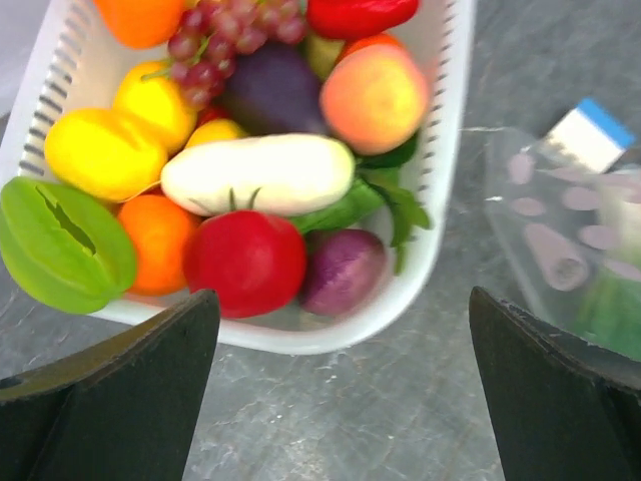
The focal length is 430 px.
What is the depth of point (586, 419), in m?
0.076
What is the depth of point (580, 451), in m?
0.078
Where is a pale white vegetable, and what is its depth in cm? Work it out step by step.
Pixel: (292, 169)
Endpoints: (161, 174), (353, 174)
Size in the image = 353 - 161 = 192 px
Actual size ≈ 12.8 cm
Distance from the camera = focal length × actual size / size in the image = 430 × 12.8 / 192 = 28.7 cm
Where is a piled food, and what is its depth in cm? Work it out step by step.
Pixel: (239, 157)
Endpoints: (46, 159), (411, 159)
Size in the image = 411 - 46 = 365 px
Actual size ≈ 24.1 cm
Distance from the camera = focal length × actual size / size in the image = 430 × 24.1 / 365 = 28.4 cm
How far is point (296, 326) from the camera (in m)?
0.297
